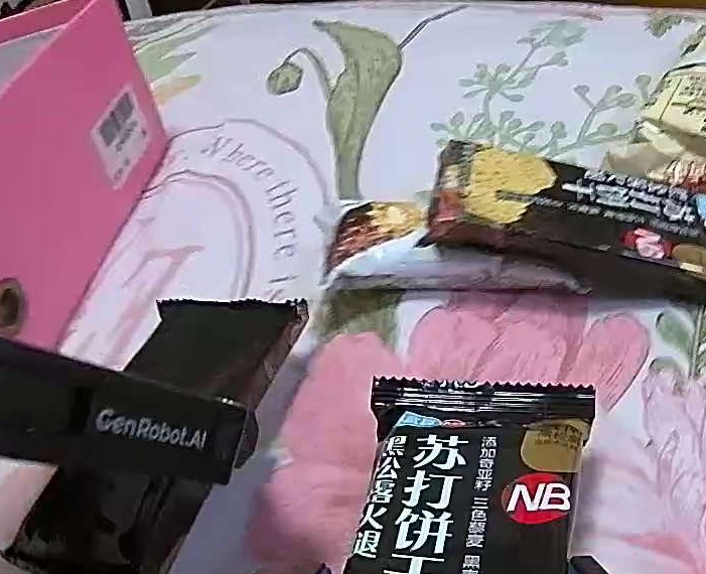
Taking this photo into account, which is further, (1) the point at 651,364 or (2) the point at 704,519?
(1) the point at 651,364

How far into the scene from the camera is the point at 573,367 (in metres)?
0.255

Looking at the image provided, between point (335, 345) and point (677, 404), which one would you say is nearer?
point (677, 404)

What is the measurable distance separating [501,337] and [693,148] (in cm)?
11.7

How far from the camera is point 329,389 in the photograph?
0.269 metres

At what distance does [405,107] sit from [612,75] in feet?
0.384

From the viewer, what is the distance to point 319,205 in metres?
0.357

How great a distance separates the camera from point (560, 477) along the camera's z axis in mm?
149

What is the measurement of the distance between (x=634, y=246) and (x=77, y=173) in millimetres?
258

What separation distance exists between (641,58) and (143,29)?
0.430 m

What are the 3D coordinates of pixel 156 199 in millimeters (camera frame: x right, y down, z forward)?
(-107, -49, 400)

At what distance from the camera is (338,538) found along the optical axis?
0.733 feet

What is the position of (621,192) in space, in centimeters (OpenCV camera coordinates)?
(10.1, -3.8, 27.4)

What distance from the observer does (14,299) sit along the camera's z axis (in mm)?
307

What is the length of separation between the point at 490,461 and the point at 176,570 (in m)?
0.127

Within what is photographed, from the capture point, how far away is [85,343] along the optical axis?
0.329 metres

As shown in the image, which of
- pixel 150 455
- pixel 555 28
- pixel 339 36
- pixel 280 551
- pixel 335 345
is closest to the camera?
pixel 150 455

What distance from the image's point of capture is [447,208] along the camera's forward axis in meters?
0.262

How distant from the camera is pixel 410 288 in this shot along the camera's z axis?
0.293 metres

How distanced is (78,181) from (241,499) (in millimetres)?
193

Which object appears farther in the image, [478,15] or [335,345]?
[478,15]

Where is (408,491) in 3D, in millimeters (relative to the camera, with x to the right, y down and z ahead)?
(11, 43, 153)

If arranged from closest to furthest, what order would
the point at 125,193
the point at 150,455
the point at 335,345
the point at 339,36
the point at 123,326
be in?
the point at 150,455 < the point at 335,345 < the point at 123,326 < the point at 125,193 < the point at 339,36
